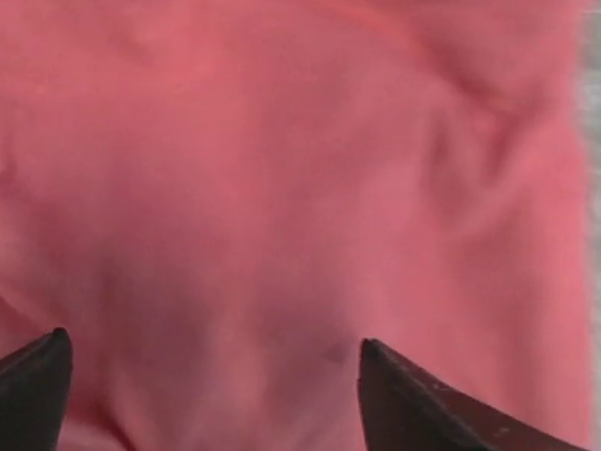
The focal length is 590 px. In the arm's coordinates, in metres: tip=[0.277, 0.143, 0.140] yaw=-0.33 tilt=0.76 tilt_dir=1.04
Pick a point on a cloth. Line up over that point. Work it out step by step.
Cloth: pixel (95, 139)
Spot straight below the gripper: (206, 339)
Gap right in the picture ≈ -0.029 m
Gap up in the picture ≈ 0.054 m
Picture right, in the arm's axes = (cos(yaw), sin(yaw)) = (cos(-0.33), sin(-0.33)) = (0.946, -0.324)
Picture up, in the arm's axes = (-sin(yaw), cos(yaw)) = (0.324, 0.946)
Move = gap right × picture right + gap up × picture up = -0.029 × (0.946, -0.324) + 0.054 × (0.324, 0.946) = (-0.010, 0.060) m
Target = tip + move = (0.277, 0.143) + (-0.010, 0.060) = (0.267, 0.203) m
Distance to move = √((-0.010)² + 0.060²) = 0.061 m
Lined up already (within 0.02 m)? 0.061 ≥ 0.02, so no
